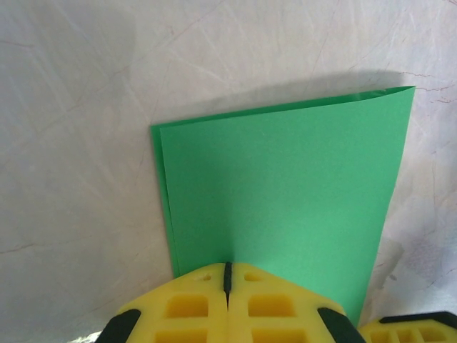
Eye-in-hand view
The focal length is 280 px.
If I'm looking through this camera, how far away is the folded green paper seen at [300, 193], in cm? ~8.5 centimeters
